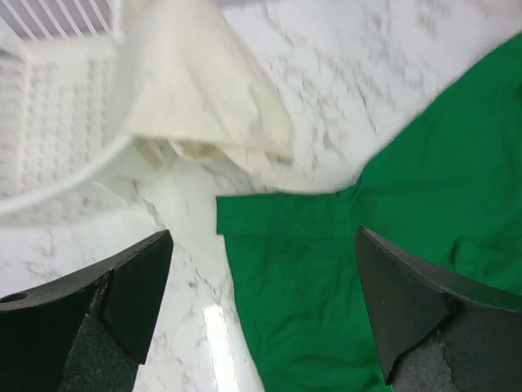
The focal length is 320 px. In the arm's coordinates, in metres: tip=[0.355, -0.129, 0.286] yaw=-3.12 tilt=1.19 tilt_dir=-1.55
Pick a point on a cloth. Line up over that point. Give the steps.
Cloth: at (191, 87)
Where the gripper would land: (265, 277)
Gap right in the image: about -0.069 m
Gap up in the image: about 0.167 m
Image right, in the arm's axes = (cos(yaw), sin(yaw)) = (cos(-3.12), sin(-3.12)) = (-1.000, -0.022)
Image up, in the arm's axes = (-sin(yaw), cos(yaw)) = (0.022, -1.000)
Move = gap right * image right + gap up * image up = -0.069 * (-1.000, -0.022) + 0.167 * (0.022, -1.000) = (0.073, -0.165) m
Target = tip + move = (0.355, -0.129) + (0.073, -0.165) = (0.428, -0.294) m
Length of the move = sqrt(0.073^2 + (-0.165)^2) = 0.180 m
Lined up to begin with (within 0.02 m)? 0.180 >= 0.02, so no
